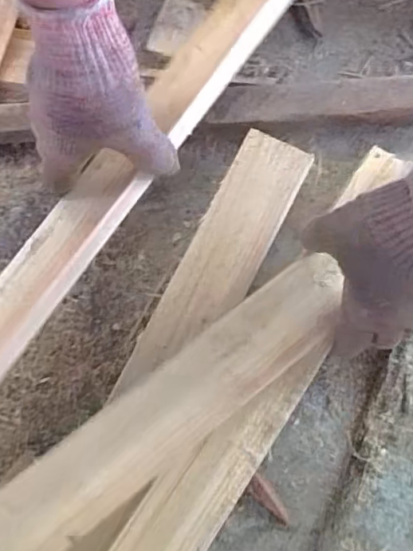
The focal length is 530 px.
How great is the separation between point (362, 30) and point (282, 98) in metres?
0.127

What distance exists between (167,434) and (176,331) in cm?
8.3

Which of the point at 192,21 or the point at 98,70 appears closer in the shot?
the point at 98,70

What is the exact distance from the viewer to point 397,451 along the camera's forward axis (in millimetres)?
440

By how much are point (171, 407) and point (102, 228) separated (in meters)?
0.143

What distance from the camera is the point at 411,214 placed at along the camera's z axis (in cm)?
32.0

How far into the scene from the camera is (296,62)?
506 millimetres

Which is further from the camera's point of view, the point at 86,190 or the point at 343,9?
the point at 343,9

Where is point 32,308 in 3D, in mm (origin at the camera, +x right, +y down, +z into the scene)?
(-120, 22, 368)

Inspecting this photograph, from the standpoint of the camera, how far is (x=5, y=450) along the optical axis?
1.496ft

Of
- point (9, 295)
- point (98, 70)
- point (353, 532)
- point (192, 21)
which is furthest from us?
point (192, 21)

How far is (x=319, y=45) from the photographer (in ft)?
1.660

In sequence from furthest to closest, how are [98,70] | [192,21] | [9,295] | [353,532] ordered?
[192,21] > [353,532] > [9,295] > [98,70]

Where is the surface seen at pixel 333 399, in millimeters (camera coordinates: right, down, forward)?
(108, 104, 453)

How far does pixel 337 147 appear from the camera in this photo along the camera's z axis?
19.40 inches

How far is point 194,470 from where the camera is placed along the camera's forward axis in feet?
1.372

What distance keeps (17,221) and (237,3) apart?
27.8 cm

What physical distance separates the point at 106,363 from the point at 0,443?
109 mm

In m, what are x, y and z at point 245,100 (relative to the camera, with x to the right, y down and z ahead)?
(0.035, -0.157, 0.469)

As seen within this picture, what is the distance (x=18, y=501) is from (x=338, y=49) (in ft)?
1.557

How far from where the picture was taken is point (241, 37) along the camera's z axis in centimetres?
42.2

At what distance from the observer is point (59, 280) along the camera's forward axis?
1.229 ft

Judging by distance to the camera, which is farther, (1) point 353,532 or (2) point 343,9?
(2) point 343,9
